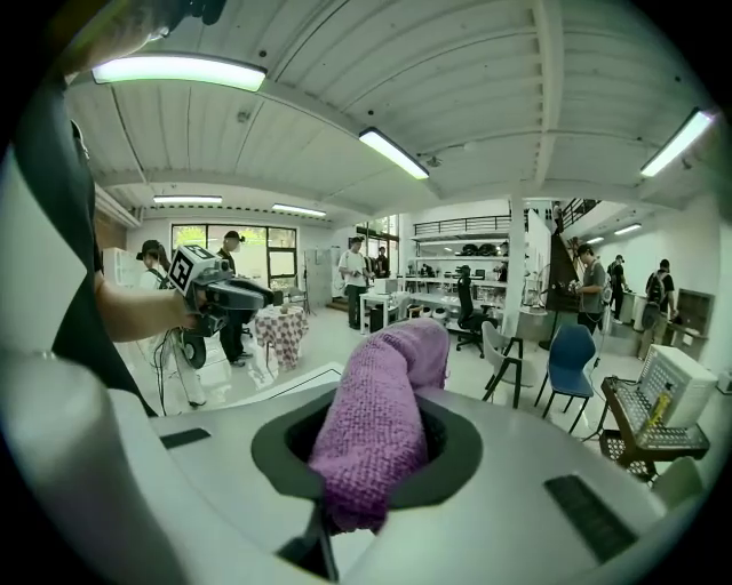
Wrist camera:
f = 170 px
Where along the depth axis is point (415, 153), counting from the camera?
about 210.6 centimeters
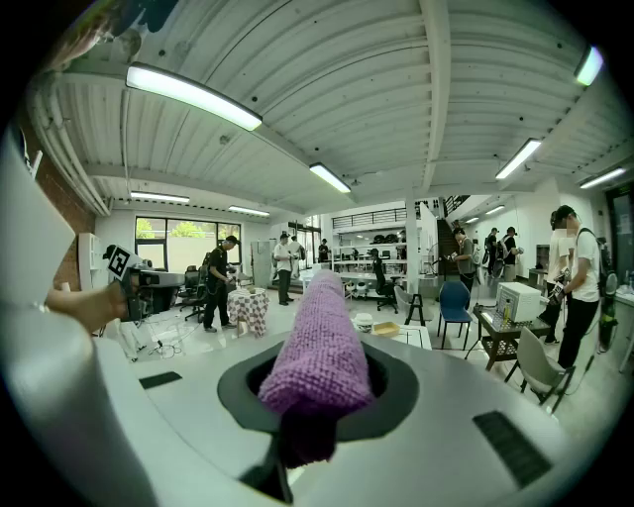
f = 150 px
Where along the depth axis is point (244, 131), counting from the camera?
about 153.0 centimeters
